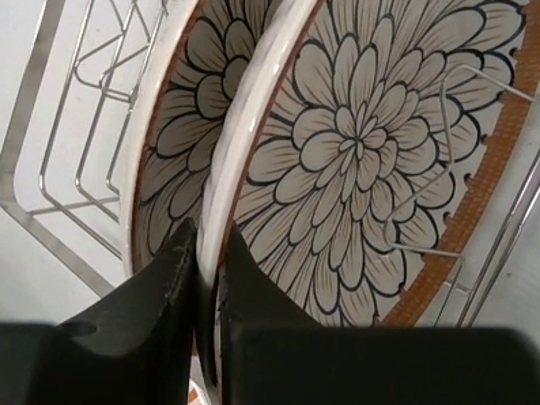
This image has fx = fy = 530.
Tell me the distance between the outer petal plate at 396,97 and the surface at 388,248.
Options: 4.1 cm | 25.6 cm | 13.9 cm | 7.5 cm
7.5 cm
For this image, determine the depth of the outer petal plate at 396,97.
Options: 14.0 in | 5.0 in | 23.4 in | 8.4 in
8.4 in
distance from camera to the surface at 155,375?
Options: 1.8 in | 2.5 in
2.5 in
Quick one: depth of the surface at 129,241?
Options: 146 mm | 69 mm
146 mm
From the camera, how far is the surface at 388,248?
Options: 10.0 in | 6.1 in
10.0 in
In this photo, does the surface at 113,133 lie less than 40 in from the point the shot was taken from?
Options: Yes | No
Yes
